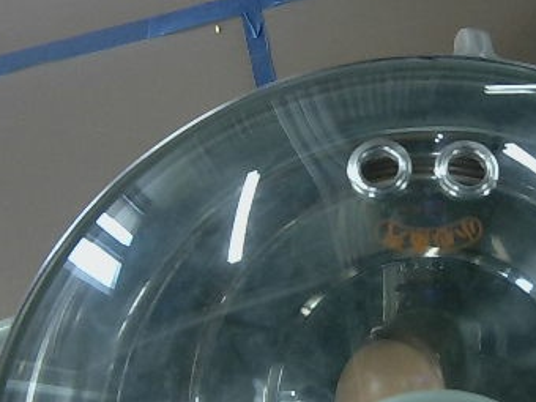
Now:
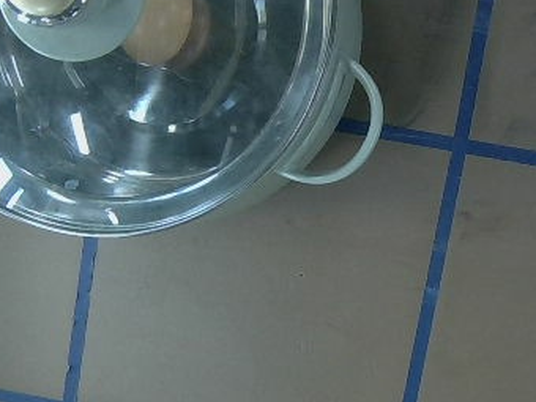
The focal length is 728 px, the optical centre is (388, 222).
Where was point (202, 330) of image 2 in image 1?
out of view
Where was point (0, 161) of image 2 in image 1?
out of view
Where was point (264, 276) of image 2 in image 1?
out of view
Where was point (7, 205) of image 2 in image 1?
out of view
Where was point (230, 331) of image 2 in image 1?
out of view
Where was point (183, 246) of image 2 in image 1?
out of view
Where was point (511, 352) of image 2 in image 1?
out of view
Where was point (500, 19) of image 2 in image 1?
out of view
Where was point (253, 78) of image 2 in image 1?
out of view
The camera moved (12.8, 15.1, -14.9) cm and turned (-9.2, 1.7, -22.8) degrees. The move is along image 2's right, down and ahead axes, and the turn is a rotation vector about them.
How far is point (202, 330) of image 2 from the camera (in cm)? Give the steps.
Match in image 1: out of view, so can't triangulate
Estimated depth ≈ 52.3 cm
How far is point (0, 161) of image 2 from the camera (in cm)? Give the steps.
Match in image 1: out of view, so can't triangulate
Estimated depth ≈ 39.1 cm
